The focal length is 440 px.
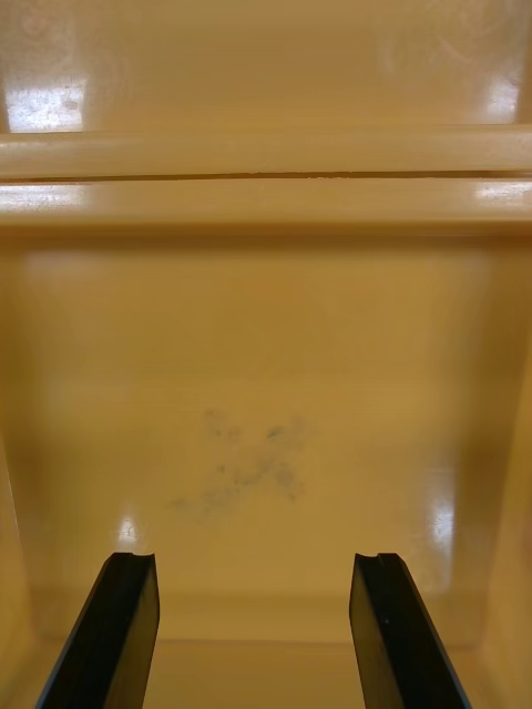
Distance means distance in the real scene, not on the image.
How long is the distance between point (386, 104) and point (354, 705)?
332 millimetres

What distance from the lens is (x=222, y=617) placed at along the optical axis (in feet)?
0.946

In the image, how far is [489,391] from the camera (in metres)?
0.243

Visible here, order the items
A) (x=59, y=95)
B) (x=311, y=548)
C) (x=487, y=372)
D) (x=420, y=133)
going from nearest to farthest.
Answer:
(x=420, y=133) → (x=59, y=95) → (x=487, y=372) → (x=311, y=548)

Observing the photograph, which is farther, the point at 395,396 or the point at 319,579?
the point at 319,579

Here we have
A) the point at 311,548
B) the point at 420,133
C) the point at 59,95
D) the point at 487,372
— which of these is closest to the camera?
the point at 420,133

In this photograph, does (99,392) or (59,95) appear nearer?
(59,95)

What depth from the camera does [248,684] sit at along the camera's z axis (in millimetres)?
270

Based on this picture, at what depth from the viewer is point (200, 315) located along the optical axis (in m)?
0.236

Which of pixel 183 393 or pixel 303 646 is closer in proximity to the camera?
pixel 183 393

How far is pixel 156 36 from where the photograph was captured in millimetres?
201

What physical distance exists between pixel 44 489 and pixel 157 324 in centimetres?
12.8

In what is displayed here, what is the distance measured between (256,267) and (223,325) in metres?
0.036

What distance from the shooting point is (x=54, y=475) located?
0.865 ft

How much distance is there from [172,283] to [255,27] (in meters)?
0.125

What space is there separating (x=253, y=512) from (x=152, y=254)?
0.533ft

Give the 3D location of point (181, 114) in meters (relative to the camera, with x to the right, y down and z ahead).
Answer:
(-0.036, -0.116, 0.209)

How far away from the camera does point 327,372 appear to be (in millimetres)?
243

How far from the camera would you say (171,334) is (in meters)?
0.239

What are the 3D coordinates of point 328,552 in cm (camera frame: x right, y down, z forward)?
(4.5, 12.4, 27.3)

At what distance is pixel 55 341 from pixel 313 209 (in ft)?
0.531

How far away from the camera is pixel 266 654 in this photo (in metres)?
0.286

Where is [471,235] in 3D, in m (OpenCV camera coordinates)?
(0.103, -0.057, 0.207)
